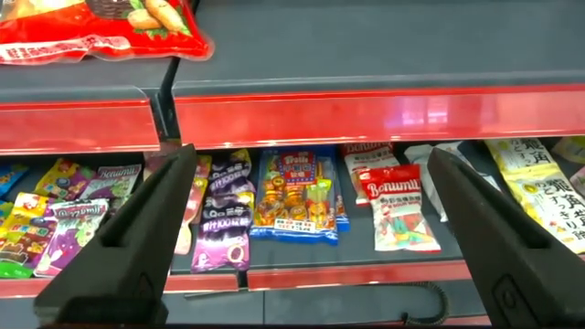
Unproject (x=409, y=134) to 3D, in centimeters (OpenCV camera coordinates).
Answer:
(8.6, -2.5, 21.6)

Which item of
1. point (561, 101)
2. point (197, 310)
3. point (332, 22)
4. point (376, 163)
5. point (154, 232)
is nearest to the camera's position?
point (154, 232)

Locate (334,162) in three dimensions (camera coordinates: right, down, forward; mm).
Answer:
(90, -14, 615)

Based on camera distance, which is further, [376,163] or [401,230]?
[376,163]

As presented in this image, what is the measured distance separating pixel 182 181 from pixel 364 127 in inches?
5.55

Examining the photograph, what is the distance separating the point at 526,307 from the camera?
7.4cm

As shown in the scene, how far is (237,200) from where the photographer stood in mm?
575

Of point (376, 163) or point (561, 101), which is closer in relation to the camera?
point (561, 101)

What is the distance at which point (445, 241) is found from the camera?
53.5 cm

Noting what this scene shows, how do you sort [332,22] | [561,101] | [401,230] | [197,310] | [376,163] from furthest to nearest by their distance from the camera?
[197,310] > [376,163] > [401,230] > [332,22] > [561,101]

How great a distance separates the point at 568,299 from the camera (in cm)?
6.5

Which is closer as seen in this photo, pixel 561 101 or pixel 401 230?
pixel 561 101

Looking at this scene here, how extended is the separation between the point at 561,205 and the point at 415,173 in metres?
0.273

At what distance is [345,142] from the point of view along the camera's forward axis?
217mm

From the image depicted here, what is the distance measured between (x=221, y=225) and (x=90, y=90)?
1.242 ft

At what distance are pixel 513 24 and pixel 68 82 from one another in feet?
1.153

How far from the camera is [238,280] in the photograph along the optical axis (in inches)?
20.44

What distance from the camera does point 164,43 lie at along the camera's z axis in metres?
0.226

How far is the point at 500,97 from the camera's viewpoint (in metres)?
0.206

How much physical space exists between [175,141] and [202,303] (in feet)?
2.335

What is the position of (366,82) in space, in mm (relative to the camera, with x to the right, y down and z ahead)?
(52, -59, 204)

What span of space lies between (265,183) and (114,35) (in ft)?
1.250

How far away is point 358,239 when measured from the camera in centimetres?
54.1
